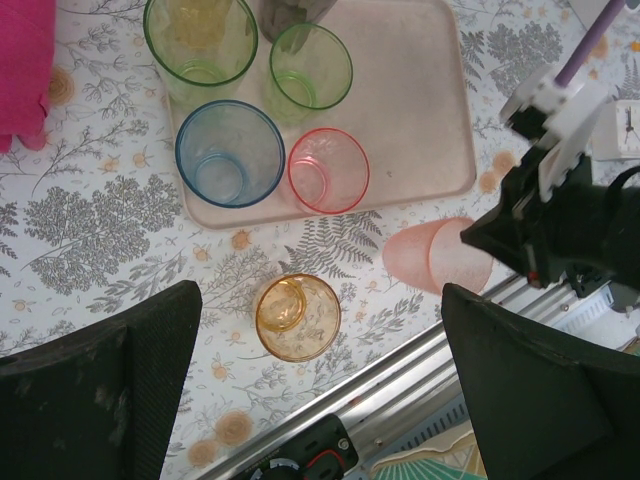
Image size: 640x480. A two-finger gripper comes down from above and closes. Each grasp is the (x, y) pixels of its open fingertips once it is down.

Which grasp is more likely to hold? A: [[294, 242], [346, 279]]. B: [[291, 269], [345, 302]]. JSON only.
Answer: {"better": "B", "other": "misses"}

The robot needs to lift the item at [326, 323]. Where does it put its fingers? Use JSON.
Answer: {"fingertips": [[299, 325], [332, 353]]}

